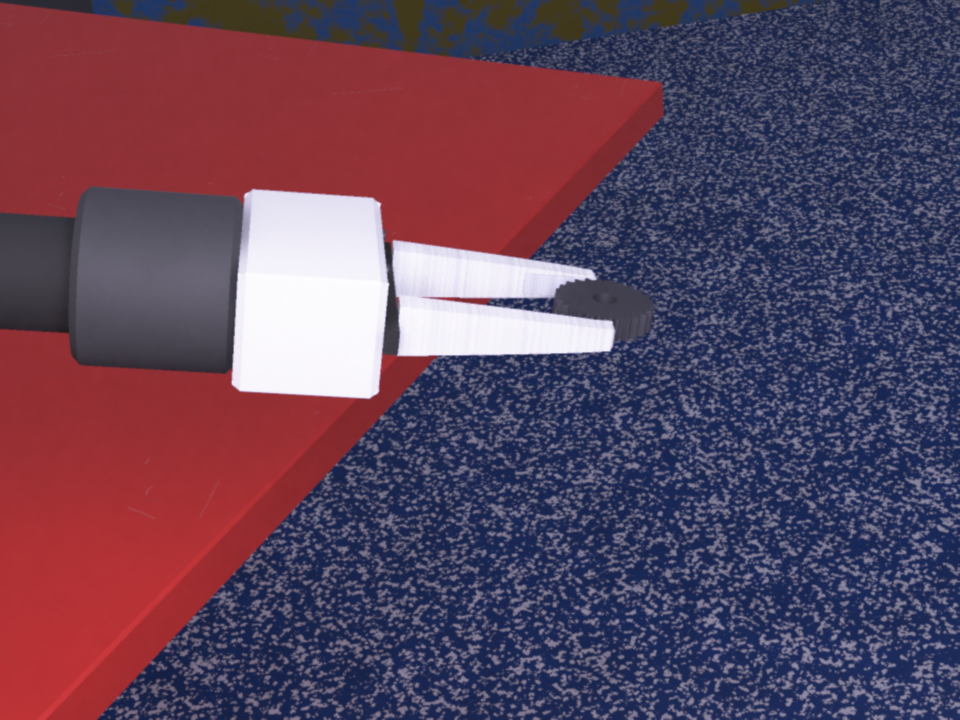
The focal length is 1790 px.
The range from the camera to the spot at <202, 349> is 68.0 centimeters.
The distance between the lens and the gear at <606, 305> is 71.5 centimeters.
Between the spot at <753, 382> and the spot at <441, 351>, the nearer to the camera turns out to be the spot at <441, 351>.
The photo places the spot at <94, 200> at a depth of 67.8 centimeters.
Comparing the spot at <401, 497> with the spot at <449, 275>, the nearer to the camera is the spot at <449, 275>.
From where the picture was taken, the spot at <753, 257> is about 262.8 centimeters away.
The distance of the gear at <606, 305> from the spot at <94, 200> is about 20.3 centimeters.
